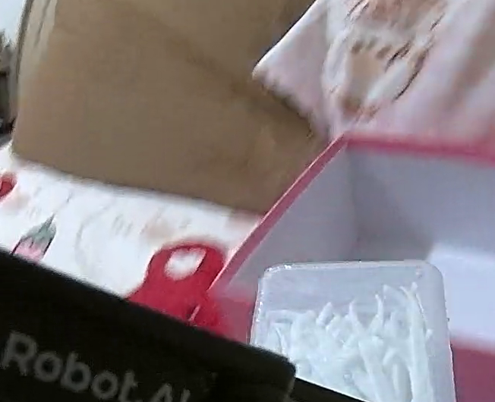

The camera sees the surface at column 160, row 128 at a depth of 64.1cm.
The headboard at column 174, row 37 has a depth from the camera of 63.0cm.
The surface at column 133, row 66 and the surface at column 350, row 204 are 34.2cm apart.
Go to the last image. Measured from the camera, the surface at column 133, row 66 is 67.3cm away.
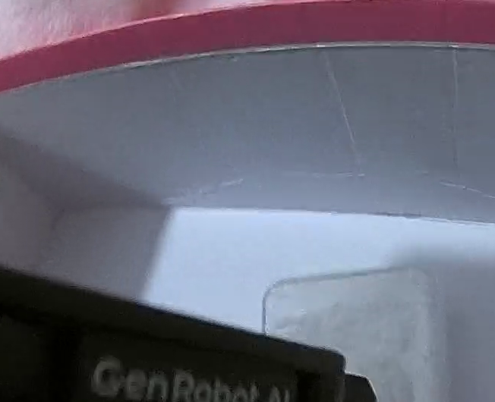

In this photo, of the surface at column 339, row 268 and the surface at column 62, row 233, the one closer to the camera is the surface at column 339, row 268.
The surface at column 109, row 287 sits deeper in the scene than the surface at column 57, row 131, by 3.5cm.
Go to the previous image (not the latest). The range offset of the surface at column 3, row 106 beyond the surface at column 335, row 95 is 93.7cm.
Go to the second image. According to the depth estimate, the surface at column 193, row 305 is 22.3cm from the camera.
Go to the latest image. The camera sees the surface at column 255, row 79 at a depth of 16.7cm.
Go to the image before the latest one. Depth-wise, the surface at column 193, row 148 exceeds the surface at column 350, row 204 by 12.1cm.
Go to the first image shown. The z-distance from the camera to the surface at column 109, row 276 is 54.2cm.
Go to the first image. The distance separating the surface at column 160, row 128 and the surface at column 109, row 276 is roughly 18.7cm.
